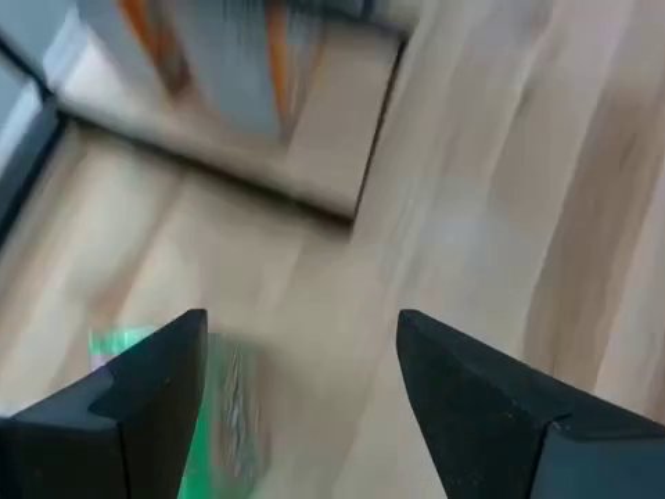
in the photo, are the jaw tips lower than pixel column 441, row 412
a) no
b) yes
a
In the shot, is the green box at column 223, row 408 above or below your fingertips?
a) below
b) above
a
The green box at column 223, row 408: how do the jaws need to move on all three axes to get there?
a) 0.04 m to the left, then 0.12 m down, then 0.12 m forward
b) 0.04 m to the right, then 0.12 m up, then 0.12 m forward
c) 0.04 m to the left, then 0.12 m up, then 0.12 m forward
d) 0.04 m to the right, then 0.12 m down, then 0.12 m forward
a
